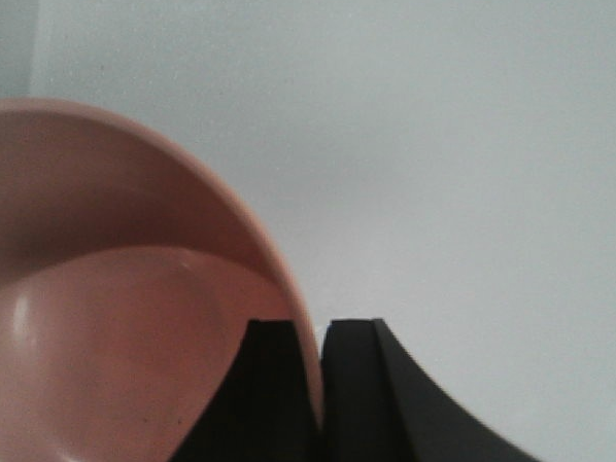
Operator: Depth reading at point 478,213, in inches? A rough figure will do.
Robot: About 10 in from the camera.
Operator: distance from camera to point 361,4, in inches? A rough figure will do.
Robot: 9 in, roughly.
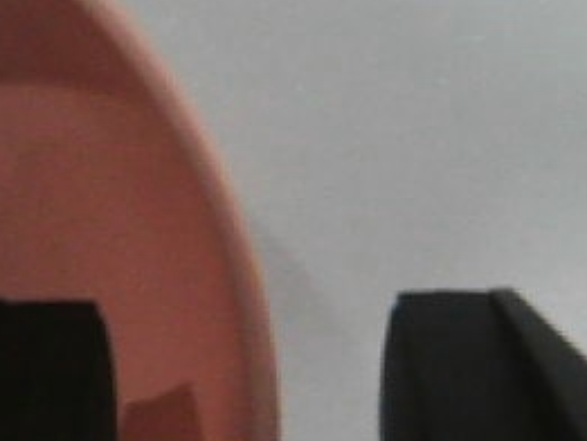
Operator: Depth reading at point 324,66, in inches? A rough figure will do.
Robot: About 7 in from the camera.
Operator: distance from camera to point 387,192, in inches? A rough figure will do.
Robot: 7 in, roughly.
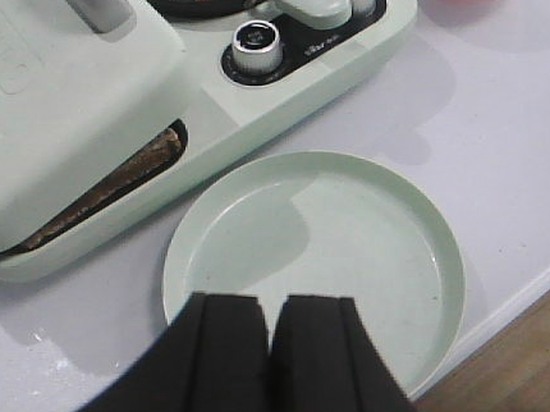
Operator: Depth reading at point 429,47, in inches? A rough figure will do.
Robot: About 20 in from the camera.
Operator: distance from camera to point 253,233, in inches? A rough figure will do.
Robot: 16 in, roughly.
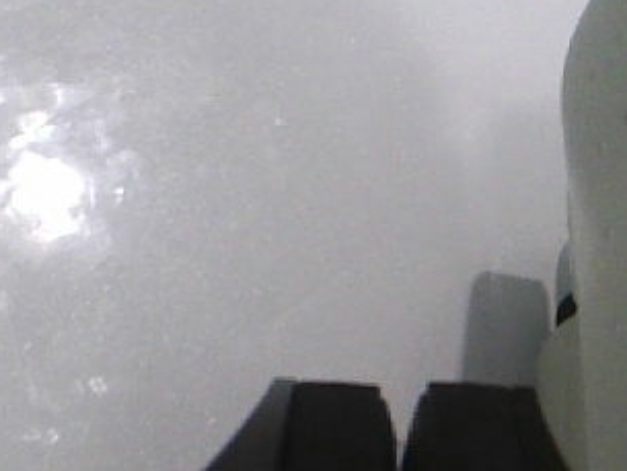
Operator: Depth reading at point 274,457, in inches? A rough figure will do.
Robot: About 4 in from the camera.
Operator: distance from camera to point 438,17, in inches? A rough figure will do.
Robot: 18 in, roughly.
